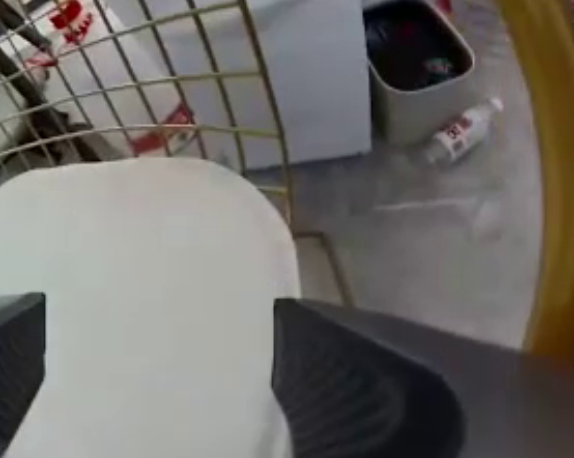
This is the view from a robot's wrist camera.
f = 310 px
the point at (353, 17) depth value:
35.6 centimeters
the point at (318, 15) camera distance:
34.5 centimeters
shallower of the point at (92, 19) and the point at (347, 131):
The point at (92, 19)
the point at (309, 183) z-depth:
68.4 centimeters
